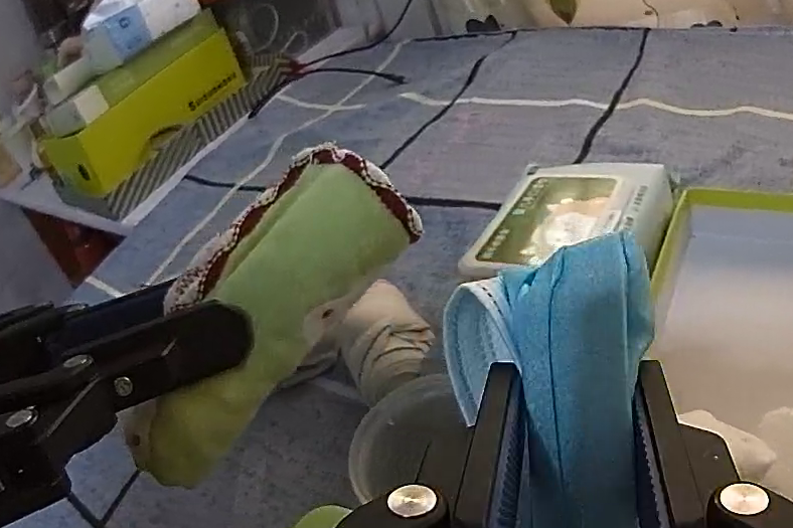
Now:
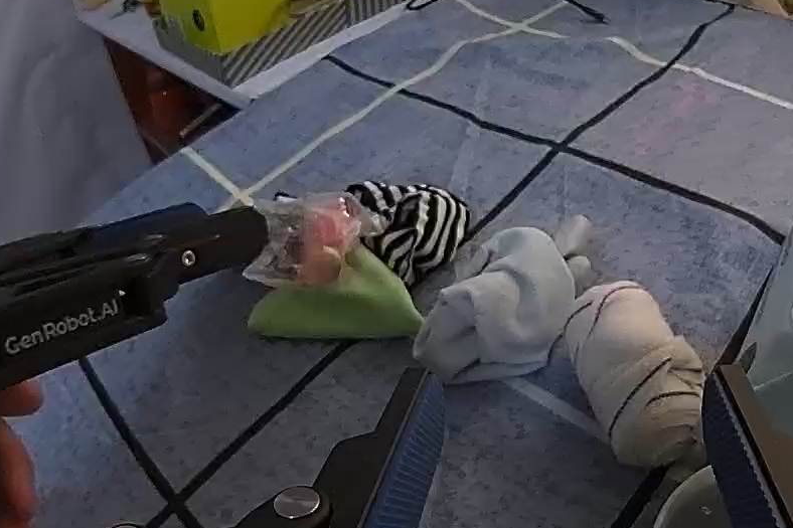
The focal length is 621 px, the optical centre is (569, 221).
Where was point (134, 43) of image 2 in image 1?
[43, 205]
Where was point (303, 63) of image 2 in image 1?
[169, 187]
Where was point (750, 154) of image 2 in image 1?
[510, 155]
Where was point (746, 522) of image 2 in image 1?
on the gripper
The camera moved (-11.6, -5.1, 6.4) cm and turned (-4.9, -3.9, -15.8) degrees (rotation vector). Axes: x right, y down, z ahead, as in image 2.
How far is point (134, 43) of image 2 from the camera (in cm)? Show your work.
In image 1: (43, 205)
Lens distortion: too large to triangulate
Depth ≈ 65.5 cm
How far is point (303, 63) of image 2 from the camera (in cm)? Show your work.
In image 1: (169, 187)
Lens distortion: too large to triangulate
Depth ≈ 54.9 cm
